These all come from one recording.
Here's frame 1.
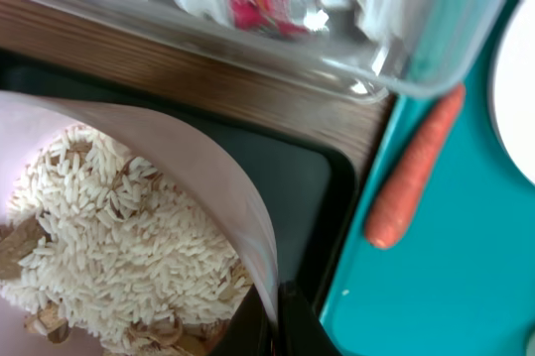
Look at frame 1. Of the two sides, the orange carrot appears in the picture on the right.
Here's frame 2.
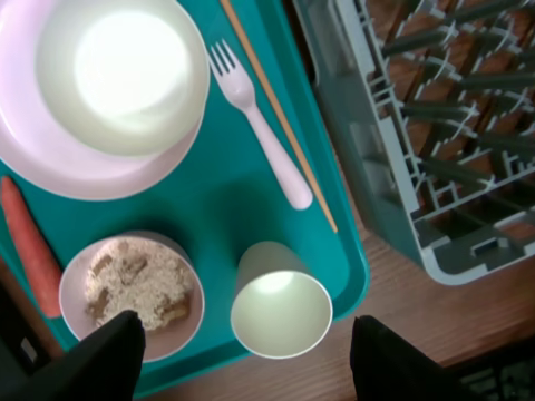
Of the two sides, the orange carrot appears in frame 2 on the left.
